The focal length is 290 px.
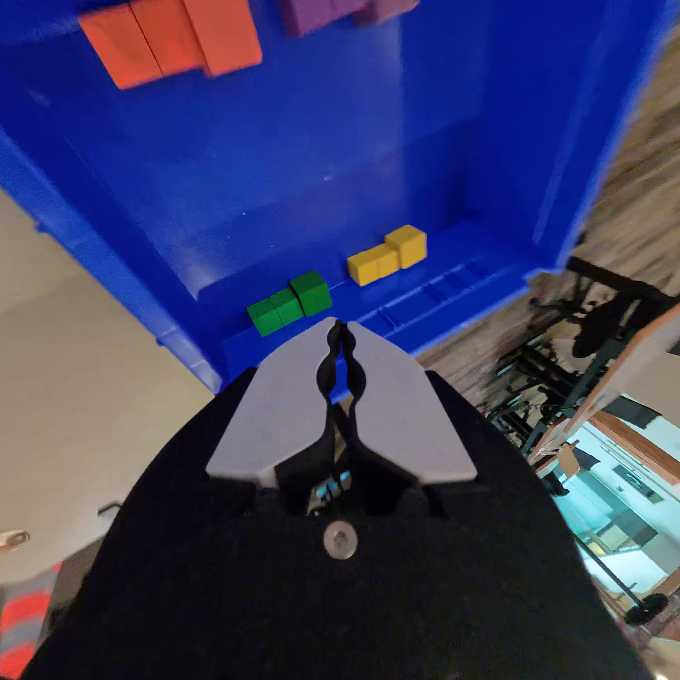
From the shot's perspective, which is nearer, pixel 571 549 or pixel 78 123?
pixel 571 549

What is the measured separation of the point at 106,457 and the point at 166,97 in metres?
0.295

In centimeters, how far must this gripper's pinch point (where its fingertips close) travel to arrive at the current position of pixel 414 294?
12.6

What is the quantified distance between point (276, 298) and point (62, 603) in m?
2.220

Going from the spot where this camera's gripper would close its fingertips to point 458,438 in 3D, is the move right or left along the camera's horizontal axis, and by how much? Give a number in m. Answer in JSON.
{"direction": "right", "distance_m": 0.030}

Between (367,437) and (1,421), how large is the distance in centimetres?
28.8

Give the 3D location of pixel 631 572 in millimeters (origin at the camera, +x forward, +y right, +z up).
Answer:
(4739, 4845, -3868)

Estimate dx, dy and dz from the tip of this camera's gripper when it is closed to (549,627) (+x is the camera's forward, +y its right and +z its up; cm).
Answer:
(-10.4, 3.0, -4.9)

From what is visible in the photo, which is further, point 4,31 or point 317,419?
point 4,31

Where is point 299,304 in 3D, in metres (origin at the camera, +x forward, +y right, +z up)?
(0.237, -0.034, 0.029)

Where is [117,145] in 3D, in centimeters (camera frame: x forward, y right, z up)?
(14.8, -11.6, 10.1)

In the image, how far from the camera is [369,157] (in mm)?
211

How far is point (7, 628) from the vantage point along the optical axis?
79.2 cm

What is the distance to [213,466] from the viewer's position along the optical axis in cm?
6.6

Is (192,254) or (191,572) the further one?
(192,254)

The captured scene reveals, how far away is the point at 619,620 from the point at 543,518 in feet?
24.536

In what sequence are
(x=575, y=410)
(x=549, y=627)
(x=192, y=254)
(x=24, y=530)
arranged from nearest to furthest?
1. (x=549, y=627)
2. (x=192, y=254)
3. (x=24, y=530)
4. (x=575, y=410)

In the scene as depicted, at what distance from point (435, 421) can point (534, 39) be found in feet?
0.805

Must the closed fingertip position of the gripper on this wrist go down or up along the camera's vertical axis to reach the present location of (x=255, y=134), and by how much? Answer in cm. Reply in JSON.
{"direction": "up", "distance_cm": 11.6}

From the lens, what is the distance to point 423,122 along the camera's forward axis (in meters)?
0.212

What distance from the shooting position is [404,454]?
69 mm

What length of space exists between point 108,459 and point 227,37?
0.334 meters

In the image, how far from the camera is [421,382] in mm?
91

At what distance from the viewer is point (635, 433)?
313.6 centimetres

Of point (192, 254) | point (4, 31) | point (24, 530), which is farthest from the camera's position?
point (24, 530)

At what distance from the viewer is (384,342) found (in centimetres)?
10.9

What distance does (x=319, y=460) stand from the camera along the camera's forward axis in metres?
0.071
